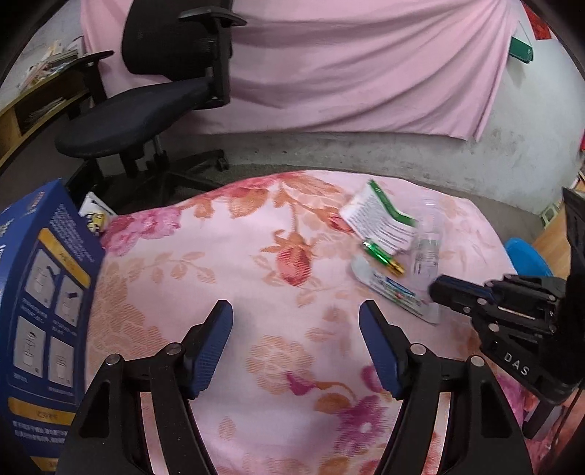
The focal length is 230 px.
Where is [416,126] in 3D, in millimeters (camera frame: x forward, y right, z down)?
(801, 561, -545)

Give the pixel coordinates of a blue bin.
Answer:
[526,256]

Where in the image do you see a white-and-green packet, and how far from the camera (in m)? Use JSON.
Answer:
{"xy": [380, 219], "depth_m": 0.186}

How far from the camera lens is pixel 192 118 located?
72.0 cm

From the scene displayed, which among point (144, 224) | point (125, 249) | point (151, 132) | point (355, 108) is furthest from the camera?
point (355, 108)

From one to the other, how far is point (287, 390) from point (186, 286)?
3.22 inches

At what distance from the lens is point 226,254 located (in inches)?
5.85

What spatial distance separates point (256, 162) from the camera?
103.1cm

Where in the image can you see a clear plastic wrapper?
(426, 248)

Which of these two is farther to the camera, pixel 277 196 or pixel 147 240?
pixel 277 196

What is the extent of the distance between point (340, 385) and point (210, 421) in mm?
67

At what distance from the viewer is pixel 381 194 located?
18.5cm

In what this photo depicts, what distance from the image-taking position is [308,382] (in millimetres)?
96

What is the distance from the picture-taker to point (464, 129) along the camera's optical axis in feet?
2.482

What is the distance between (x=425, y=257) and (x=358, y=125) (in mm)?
863

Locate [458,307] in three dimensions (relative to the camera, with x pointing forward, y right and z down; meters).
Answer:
(0.122, 0.116, 0.043)

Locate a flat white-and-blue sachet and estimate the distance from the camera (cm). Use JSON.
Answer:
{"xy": [394, 292], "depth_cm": 14.8}

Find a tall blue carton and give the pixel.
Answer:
(44, 311)

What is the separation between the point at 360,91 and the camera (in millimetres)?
696

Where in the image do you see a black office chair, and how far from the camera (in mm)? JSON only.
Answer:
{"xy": [146, 110], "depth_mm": 295}

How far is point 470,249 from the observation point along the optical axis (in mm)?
190

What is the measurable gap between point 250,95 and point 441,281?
85.9cm

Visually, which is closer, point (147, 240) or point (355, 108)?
point (147, 240)
